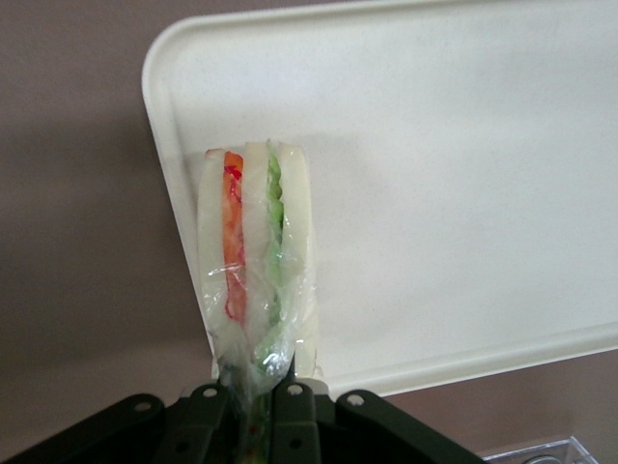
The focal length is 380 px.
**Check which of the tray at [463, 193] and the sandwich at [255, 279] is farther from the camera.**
The tray.

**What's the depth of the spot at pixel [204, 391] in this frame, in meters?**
0.116 meters.

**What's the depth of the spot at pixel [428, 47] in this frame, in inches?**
8.3 inches.

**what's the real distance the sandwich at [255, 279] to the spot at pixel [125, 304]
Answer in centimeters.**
15.7 centimeters.

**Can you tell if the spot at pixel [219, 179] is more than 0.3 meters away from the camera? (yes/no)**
No.

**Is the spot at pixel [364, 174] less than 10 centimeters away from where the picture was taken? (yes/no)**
No.

